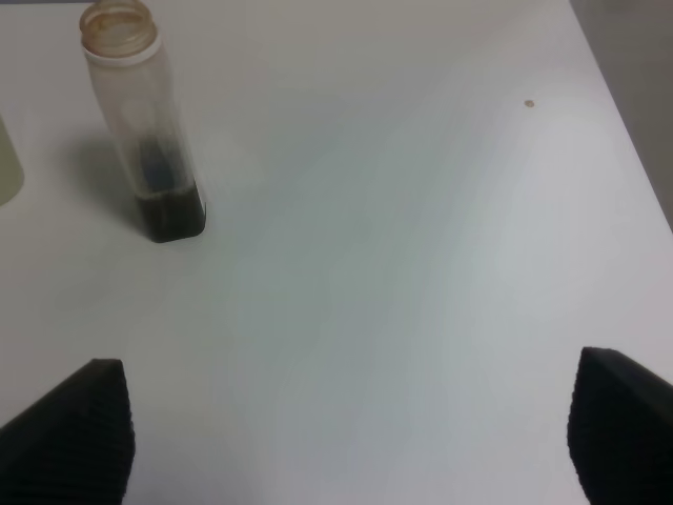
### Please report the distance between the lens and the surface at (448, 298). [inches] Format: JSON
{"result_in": 14}

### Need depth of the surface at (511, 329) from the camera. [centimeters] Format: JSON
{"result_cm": 36}

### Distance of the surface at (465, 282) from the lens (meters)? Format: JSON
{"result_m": 0.37}

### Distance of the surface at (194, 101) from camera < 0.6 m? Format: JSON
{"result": true}

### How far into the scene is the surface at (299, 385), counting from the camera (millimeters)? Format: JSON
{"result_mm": 326}

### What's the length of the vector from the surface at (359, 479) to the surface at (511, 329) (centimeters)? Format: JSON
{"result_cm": 12}

